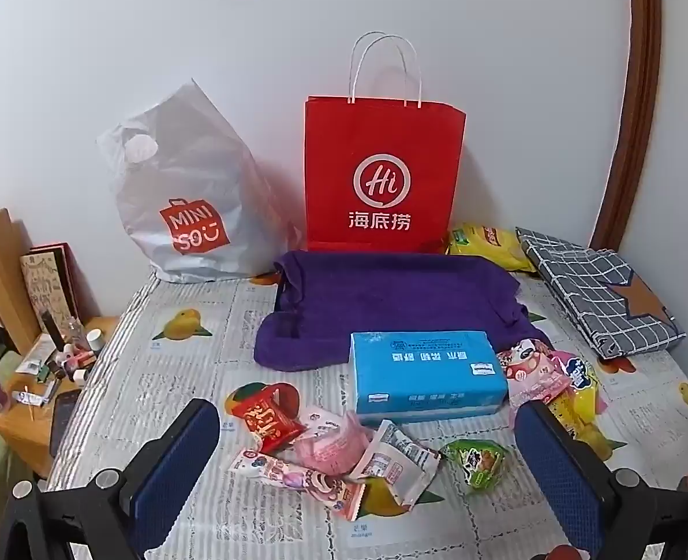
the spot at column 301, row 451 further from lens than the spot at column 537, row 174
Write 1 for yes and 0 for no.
0
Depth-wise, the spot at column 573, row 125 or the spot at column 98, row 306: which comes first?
The spot at column 573, row 125 is the nearer one.
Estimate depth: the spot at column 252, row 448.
It's 31.4 cm away.
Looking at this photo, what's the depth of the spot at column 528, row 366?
Looks like 31.2 cm.
